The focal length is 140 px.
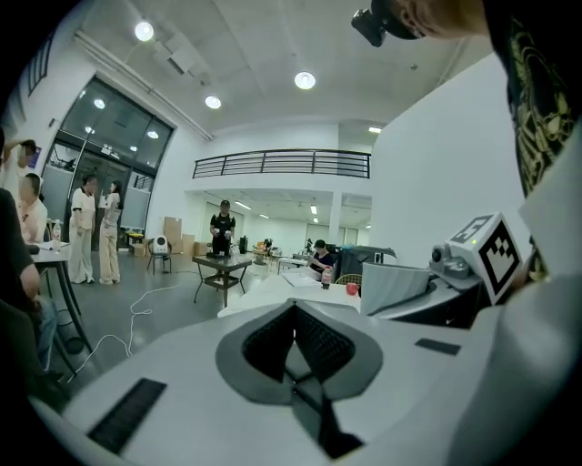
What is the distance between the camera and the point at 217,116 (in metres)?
3.647

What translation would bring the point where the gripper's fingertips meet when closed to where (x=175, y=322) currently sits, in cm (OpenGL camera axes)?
(-125.6, -89.7, -94.6)

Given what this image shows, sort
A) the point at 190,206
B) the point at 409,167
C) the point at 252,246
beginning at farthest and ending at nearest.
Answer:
the point at 252,246 > the point at 190,206 > the point at 409,167

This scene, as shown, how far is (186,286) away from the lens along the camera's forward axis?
6.486 feet

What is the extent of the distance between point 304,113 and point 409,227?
4.281 meters

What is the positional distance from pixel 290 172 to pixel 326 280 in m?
3.325

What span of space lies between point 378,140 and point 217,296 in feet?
14.748

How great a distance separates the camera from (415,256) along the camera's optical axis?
1.277 m

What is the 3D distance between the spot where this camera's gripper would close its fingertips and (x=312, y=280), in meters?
0.833

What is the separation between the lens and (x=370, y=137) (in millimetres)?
3733

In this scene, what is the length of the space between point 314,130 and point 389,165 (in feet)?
9.064

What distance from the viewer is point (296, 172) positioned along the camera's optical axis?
3.508 m

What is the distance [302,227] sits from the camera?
6.026 meters

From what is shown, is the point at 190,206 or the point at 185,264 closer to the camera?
the point at 185,264

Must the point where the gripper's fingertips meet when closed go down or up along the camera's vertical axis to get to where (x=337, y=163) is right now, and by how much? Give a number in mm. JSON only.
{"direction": "up", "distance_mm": 1953}

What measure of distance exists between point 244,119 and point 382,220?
5234 mm

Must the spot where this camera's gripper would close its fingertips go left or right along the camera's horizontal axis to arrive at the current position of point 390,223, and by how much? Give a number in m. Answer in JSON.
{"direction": "right", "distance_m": 1.657}

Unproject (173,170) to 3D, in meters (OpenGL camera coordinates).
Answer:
(-4.087, 2.204, -3.635)

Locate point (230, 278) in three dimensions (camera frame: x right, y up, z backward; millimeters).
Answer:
(-909, -669, -1903)

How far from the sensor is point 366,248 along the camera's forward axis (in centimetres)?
158.8

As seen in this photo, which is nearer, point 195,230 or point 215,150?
point 215,150

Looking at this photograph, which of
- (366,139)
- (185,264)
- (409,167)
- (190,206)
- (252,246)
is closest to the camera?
(409,167)

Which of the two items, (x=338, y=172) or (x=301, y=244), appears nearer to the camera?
(x=338, y=172)

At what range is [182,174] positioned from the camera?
157.77 inches

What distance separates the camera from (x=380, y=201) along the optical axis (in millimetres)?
2498

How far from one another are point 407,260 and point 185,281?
11.773ft

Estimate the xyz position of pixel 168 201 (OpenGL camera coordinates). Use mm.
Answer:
(-4187, 1116, -3709)
